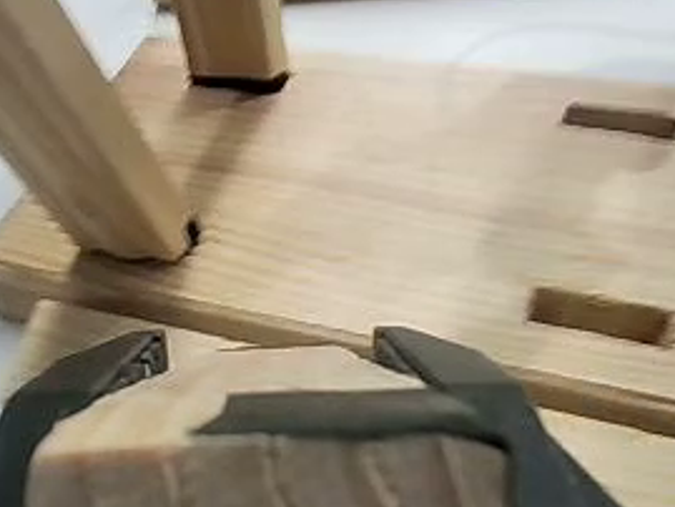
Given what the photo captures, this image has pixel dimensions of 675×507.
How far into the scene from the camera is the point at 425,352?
9.2 centimetres

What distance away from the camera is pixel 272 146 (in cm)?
26.2

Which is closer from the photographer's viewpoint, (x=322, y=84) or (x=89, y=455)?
(x=89, y=455)

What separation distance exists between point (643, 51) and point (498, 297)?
16.5cm

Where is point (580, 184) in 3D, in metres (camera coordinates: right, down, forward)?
(0.073, -0.020, 0.243)

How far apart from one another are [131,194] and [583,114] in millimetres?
157

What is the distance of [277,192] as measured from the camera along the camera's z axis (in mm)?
245

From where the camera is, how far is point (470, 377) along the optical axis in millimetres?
80

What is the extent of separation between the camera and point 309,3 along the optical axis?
36.8cm

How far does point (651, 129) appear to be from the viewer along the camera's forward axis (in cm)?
26.8

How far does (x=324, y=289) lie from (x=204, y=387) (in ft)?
0.48

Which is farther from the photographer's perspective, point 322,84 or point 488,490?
point 322,84

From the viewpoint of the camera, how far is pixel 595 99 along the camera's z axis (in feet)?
0.89

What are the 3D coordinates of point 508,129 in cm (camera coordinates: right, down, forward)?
(5.5, -4.0, 26.2)

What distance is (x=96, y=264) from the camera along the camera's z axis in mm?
224

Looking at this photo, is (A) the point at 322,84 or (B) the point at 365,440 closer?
(B) the point at 365,440

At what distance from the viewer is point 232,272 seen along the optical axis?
0.22 m

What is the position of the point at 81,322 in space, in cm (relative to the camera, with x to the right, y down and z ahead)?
(-7.6, 2.1, 21.9)

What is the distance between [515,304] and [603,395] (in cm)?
3.2

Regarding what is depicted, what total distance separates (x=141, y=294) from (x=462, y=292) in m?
0.09
